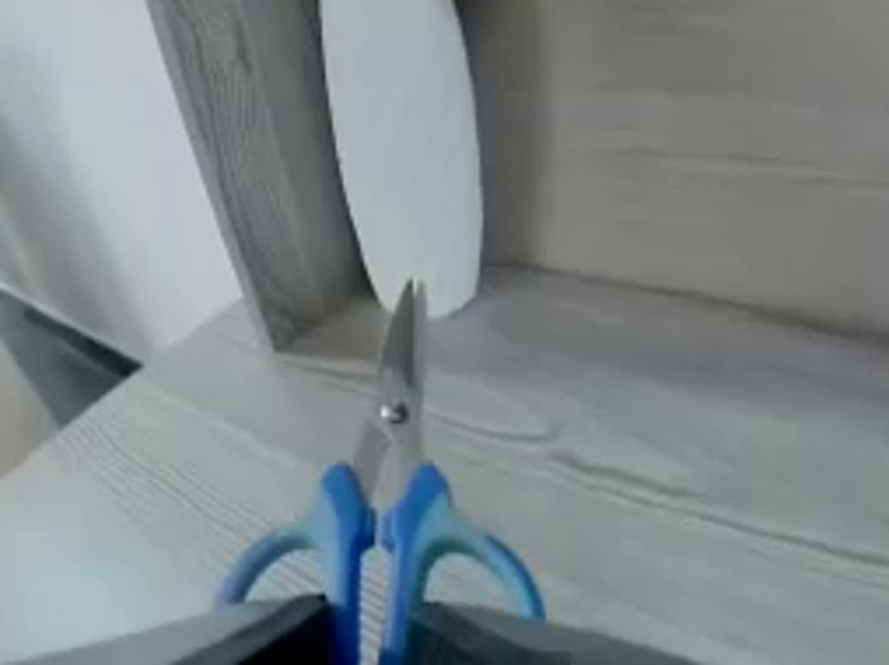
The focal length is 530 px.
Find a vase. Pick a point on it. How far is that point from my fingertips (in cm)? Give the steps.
Where the fingertips would meet: at (342, 598), depth ≈ 10.7 cm
Vase: at (393, 50), depth ≈ 22.0 cm
Ahead = object depth − fingertip depth = 22.0 − 10.7 = 11.3 cm
Right of the fingertips ≈ 1.5 cm
Down from the fingertips ≈ -18.7 cm
Distance = √(ahead² + right² + down²) = √(11.3² + 1.5² + (-18.7)²) = 21.9 cm
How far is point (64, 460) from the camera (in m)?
0.262
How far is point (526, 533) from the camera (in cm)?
18.3
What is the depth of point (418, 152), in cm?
24.7
